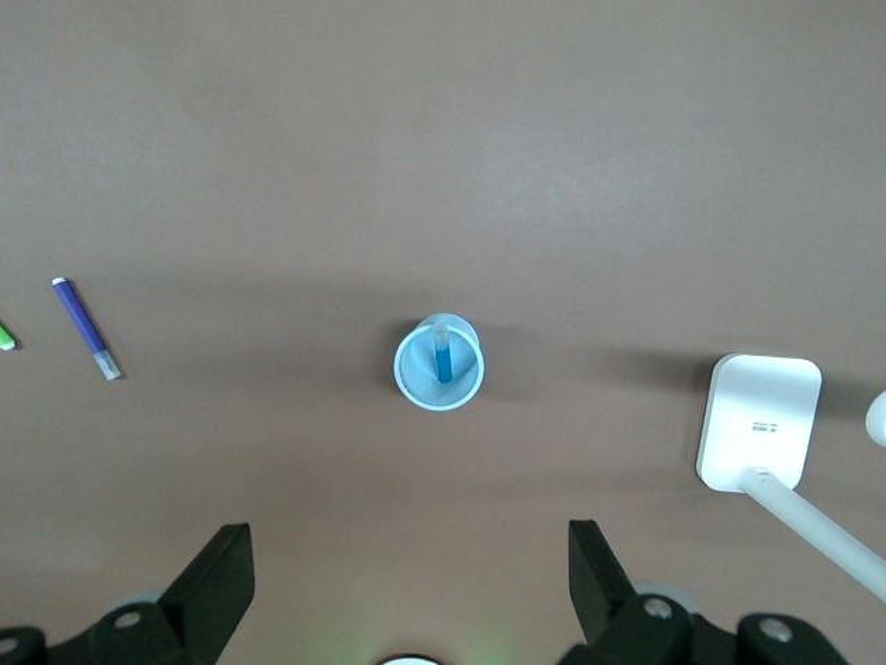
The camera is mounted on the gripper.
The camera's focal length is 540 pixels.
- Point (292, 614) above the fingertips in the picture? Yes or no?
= No
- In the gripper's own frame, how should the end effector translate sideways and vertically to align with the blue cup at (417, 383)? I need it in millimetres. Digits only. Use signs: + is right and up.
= -17, -42
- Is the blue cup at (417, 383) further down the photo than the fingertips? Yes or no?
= No
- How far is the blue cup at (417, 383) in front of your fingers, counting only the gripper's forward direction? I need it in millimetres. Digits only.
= 420
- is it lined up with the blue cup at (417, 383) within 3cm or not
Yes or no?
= No
